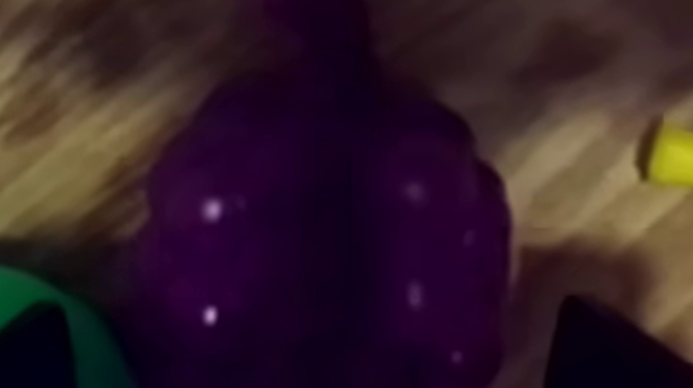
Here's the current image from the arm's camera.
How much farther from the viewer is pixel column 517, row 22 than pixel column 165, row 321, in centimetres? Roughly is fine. 2 centimetres more distance.
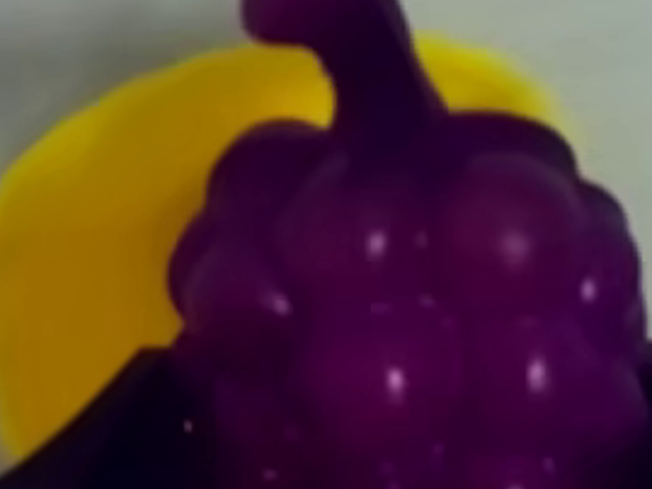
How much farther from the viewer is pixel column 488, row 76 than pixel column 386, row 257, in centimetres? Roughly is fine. 15 centimetres more distance.
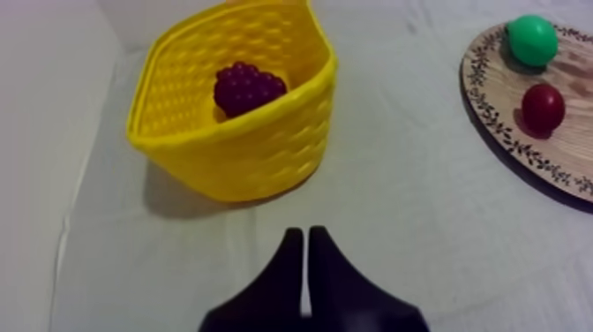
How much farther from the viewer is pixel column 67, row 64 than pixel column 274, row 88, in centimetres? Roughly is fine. 8 centimetres more distance.
